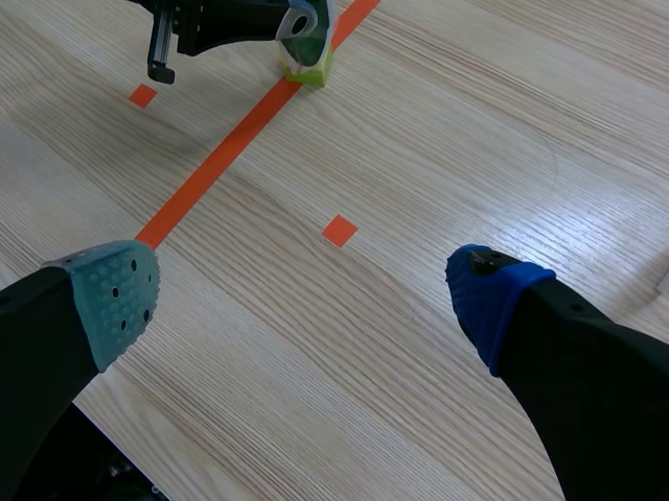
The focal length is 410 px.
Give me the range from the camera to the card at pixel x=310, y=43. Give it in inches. 12.0 inches.
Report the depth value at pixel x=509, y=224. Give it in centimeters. 29.8 centimeters.
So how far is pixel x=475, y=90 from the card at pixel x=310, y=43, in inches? 5.5 inches.
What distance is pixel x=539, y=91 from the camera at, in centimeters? 33.1 centimeters.
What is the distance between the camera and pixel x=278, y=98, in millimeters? 347 millimeters.
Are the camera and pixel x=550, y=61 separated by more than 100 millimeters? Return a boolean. True
